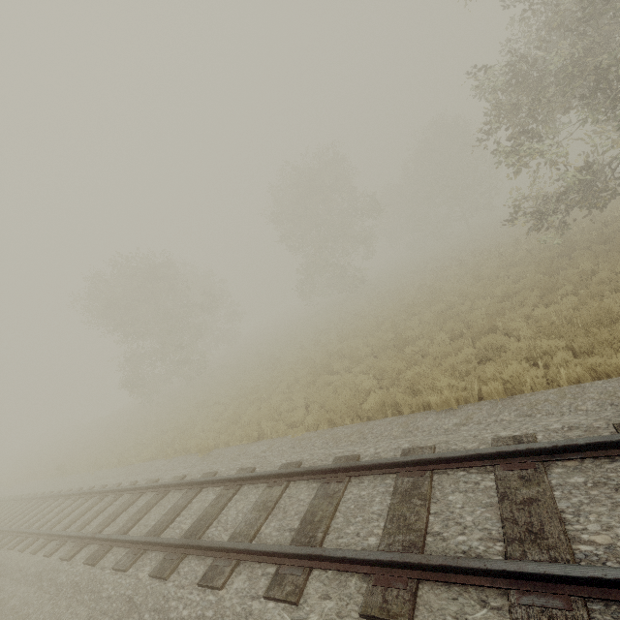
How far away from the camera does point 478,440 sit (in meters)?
4.74

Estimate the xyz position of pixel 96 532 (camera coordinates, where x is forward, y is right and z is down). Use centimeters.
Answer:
(780, -538, 559)

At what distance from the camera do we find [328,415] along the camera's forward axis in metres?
8.56

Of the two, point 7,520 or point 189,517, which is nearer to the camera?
point 189,517

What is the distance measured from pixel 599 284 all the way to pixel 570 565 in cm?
911

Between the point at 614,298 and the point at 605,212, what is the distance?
13273mm

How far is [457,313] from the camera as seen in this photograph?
40.6 ft

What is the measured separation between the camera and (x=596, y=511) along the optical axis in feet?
10.1

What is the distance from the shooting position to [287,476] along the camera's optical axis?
19.8 ft

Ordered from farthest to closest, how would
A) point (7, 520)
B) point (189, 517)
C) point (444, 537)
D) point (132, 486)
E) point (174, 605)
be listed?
point (7, 520) → point (132, 486) → point (189, 517) → point (174, 605) → point (444, 537)

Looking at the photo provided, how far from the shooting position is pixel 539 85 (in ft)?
35.9

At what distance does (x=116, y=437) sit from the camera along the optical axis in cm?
2042

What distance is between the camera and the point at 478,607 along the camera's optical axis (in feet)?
9.19

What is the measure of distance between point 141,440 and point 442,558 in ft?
59.1

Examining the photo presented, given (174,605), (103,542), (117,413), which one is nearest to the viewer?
(174,605)

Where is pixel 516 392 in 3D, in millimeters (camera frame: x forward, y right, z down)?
(6152, 4105, 1644)

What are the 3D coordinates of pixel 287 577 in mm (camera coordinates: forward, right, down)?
(3957, -291, 3419)

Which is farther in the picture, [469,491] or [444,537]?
[469,491]

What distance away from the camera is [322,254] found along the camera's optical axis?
30.1m

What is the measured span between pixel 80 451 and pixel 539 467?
27.1 m

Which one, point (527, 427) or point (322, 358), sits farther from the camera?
point (322, 358)
